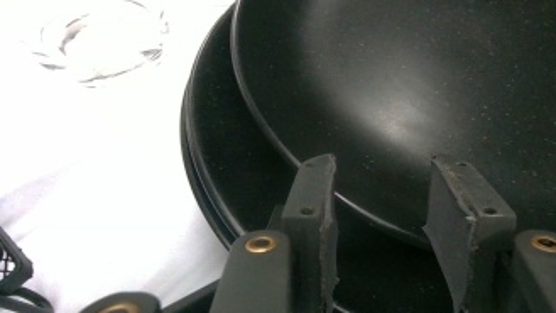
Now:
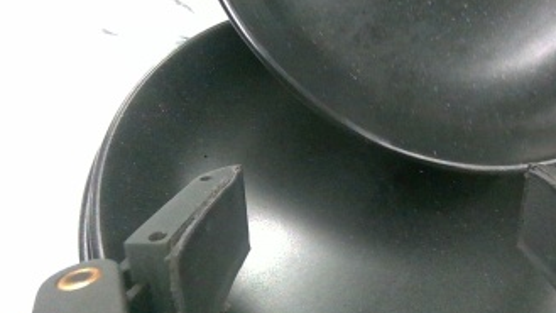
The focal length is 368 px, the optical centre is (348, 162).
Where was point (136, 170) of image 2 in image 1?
[220, 89]
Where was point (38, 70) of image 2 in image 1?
[132, 22]
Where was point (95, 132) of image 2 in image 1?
[181, 72]
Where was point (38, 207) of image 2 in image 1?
[140, 129]
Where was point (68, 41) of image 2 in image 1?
out of view
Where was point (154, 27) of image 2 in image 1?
out of view
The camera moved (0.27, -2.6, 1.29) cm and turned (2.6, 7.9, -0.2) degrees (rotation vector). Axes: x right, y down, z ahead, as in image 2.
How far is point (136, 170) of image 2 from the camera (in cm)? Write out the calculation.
Same point in image 1: (220, 89)
Lens distortion: small
With the camera's turn undone = (220, 89) rotated by (-2.6, -7.9, 0.2) degrees = (161, 102)
Shift in y = 102 − 170 = -68 px
Pixels from centre = 102 − 162 = -60 px
Depth = (focal length × move down − pixels from centre × move ahead) / shift = (368 × (-2.6) − (-60) × 1.29) / (-68) = (-956.8 − (-77.4)) / (-68) = -879.4 / (-68) = 12.9 cm
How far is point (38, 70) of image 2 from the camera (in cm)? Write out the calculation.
Same point in image 1: (132, 22)
Lens distortion: small
With the camera's turn undone = (132, 22) rotated by (-2.6, -7.9, 0.2) degrees = (62, 27)
Shift in y = 27 − 70 = -43 px
Pixels from centre = 27 − 162 = -135 px
Depth = (focal length × move down − pixels from centre × move ahead) / shift = (368 × (-2.6) − (-135) × 1.29) / (-43) = (-956.8 − (-174.15)) / (-43) = -782.65 / (-43) = 18.2 cm
